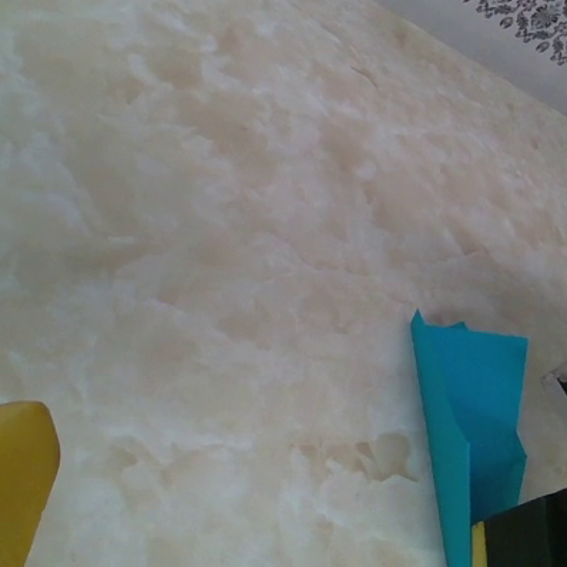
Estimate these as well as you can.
1. Left/right offset of the folded paper located at (485,396) with respect to the end effector in cm? Count left as positive.
-10
2. Distance from the jaw tips to the folded paper located at (485,396) along the approach axis in cm?
22
